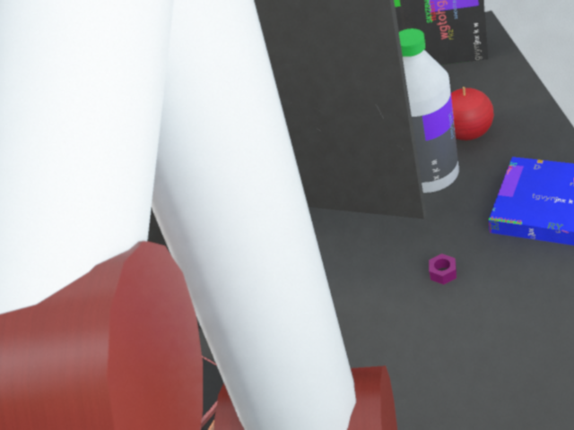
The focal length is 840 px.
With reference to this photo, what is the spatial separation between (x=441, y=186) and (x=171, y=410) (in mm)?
642

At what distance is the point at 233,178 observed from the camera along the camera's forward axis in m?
0.391

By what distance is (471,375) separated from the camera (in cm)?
75.2

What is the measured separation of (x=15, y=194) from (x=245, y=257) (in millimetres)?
148

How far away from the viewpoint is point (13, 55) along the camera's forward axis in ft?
0.953

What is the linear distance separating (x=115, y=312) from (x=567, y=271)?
61.5 cm

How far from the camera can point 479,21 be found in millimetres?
1045

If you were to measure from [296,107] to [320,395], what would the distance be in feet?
0.935

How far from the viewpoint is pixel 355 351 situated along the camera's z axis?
79.9cm

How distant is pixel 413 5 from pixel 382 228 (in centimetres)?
30.8

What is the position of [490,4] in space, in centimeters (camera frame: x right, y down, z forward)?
(62.3, -64.5, 259.1)

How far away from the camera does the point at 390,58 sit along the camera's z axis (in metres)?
0.635

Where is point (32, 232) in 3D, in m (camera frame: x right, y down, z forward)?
(-0.089, 0.006, 0.296)

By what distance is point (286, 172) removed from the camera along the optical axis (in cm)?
41.5

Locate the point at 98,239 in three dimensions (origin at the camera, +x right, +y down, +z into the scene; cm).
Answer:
(-6.8, 0.9, 30.6)

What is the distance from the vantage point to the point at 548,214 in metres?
0.842

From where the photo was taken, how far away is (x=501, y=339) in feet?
2.534
